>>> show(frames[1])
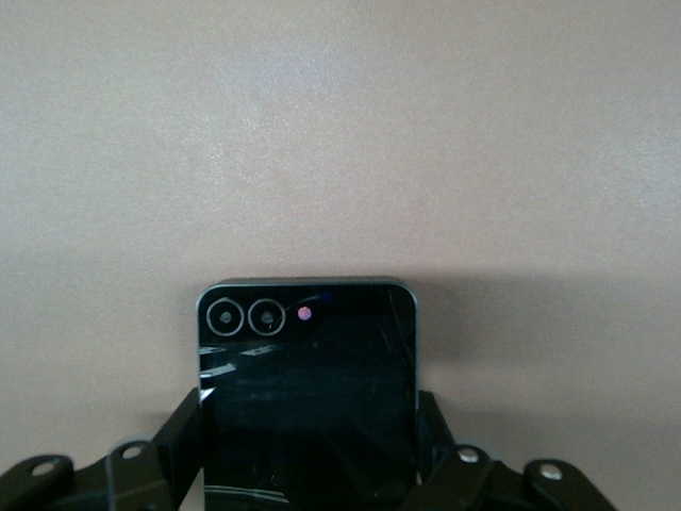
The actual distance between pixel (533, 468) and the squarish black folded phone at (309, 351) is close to 7.0 cm.
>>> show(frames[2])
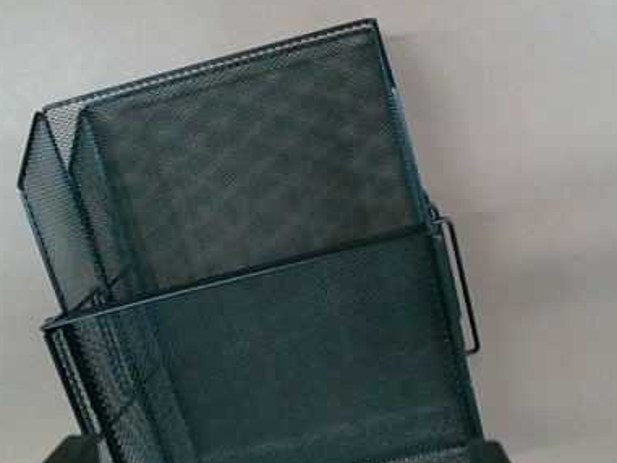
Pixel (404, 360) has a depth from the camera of 53.3 cm.
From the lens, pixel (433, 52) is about 48.7 cm away.
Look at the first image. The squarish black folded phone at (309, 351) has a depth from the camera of 13.3 cm.
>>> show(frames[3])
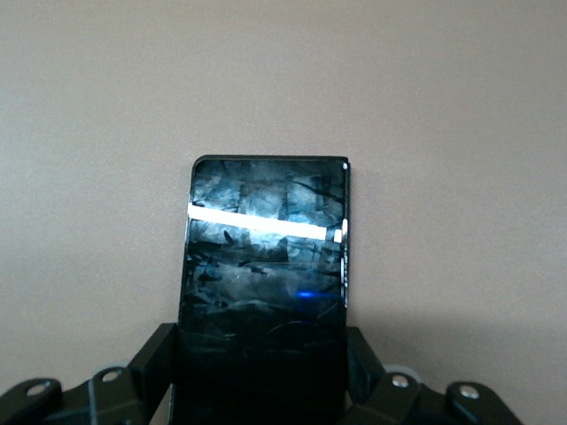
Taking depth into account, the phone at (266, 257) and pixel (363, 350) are 5.5 cm apart.
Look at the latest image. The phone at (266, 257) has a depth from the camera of 15.2 cm.
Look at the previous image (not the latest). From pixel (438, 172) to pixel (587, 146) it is 12.1 cm.
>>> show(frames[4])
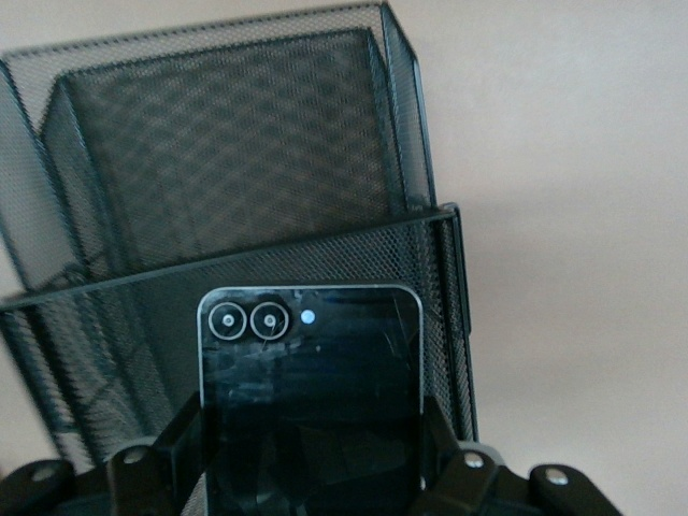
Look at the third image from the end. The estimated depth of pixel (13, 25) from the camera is 50.3 cm.
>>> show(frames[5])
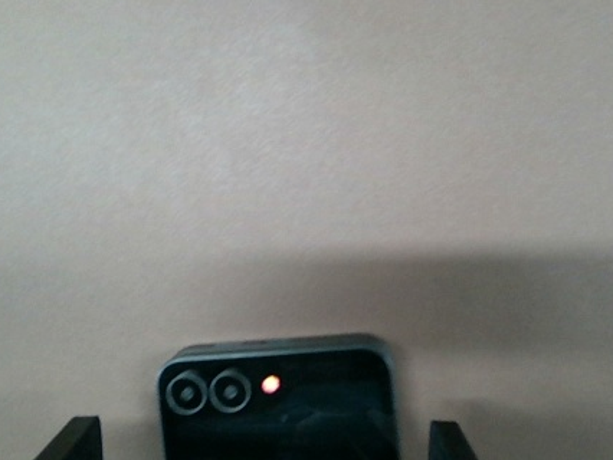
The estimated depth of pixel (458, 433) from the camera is 13.8 cm.
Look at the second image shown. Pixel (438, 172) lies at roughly 50.6 cm from the camera.
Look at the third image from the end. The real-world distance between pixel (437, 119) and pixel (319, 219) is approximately 7.6 cm.
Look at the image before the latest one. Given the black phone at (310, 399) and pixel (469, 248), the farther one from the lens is pixel (469, 248).
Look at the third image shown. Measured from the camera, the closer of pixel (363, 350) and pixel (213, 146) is pixel (363, 350).
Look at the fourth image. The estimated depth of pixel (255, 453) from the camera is 14.1 cm.
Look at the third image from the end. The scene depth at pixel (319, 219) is 15.2 cm.
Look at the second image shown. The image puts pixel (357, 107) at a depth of 49.8 cm.
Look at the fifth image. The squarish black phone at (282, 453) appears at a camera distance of 16.8 cm.
